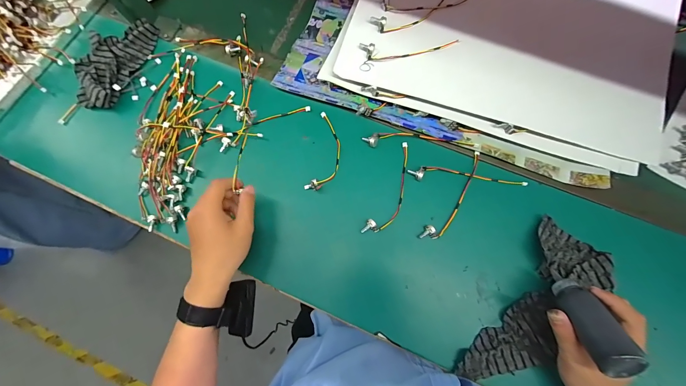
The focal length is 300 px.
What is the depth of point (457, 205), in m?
0.439
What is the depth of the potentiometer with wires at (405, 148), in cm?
45.9
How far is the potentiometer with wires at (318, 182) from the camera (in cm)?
47.1
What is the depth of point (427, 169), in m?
0.453
